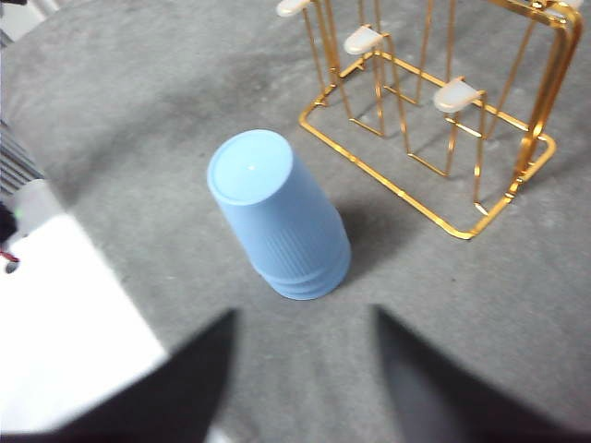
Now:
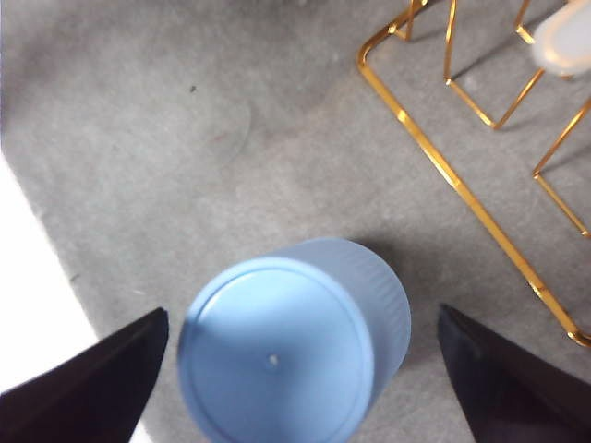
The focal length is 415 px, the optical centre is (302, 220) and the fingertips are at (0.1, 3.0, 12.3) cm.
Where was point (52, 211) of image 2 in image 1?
[108, 242]
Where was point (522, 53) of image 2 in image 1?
[391, 99]
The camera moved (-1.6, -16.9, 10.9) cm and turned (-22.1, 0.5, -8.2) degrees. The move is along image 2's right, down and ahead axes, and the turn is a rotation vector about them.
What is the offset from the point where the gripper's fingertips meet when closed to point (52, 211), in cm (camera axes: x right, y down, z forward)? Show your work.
Same point in image 1: (108, 242)
Lens distortion: small
With the camera's turn undone = (108, 242) rotated by (22.1, -0.5, 8.2) degrees = (100, 45)
Parallax in y = 45 - 211 = -166 px
Pixels from centre = 45 - 220 = -175 px
Depth = (focal length * move down - pixels from centre * move ahead) / parallax = (415 * (-16.9) - (-175) * 10.9) / (-166) = (-7013.5 - (-1907.5)) / (-166) = -5106 / (-166) = 30.8 cm
Right of the camera = (x - centre x) * depth / focal length = (52 - 302) * 30.8 / 415 = -18.6 cm
Down from the camera = (y - centre y) * depth / focal length = (211 - 220) * 30.8 / 415 = -0.7 cm
From the fingertips = (right, down, depth) - fingertips = (-18.6, -0.7, 30.8) - (0.1, 3.0, 12.3) = (-18.7, -3.7, 18.5) cm
Would the fingertips close on that exact spot? no
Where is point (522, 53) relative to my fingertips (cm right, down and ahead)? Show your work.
Same point in image 1: (391, 99)
Lens distortion: small
With the camera's turn undone = (391, 99) rotated by (22.1, -0.5, 8.2) degrees = (439, -88)
Parallax in y = -88 - 53 = -141 px
Pixels from centre = -88 - 220 = -308 px
Depth = (focal length * move down - pixels from centre * move ahead) / parallax = (415 * (-16.9) - (-308) * 10.9) / (-141) = (-7013.5 - (-3357.2)) / (-141) = -3656.3 / (-141) = 25.9 cm
Right of the camera = (x - centre x) * depth / focal length = (522 - 302) * 25.9 / 415 = 13.7 cm
Down from the camera = (y - centre y) * depth / focal length = (53 - 220) * 25.9 / 415 = -10.4 cm
From the fingertips = (right, down, depth) - fingertips = (13.7, -10.4, 25.9) - (0.1, 3.0, 12.3) = (13.6, -13.4, 13.6) cm
Would the fingertips close on that exact spot? no
